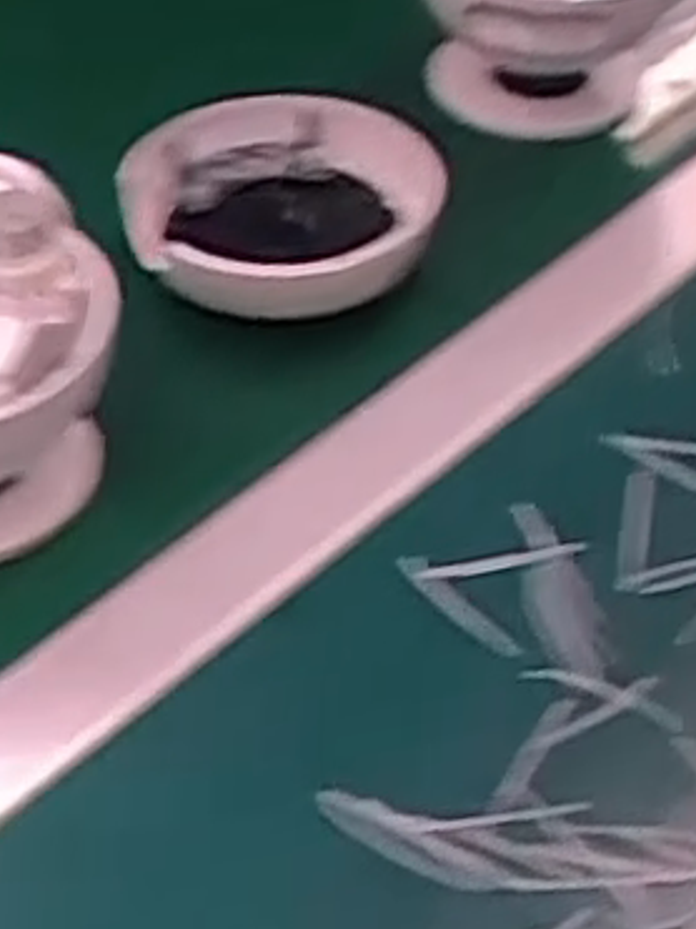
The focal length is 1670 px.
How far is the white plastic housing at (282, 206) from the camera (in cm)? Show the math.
Opposite edges: (115, 198), (448, 198)
Physical size: about 13.3 cm
Apparent size = 448 - 115 = 333 px
Depth = focal length * physical size / apparent size = 1670 * 13.3 / 333 = 66.7 cm
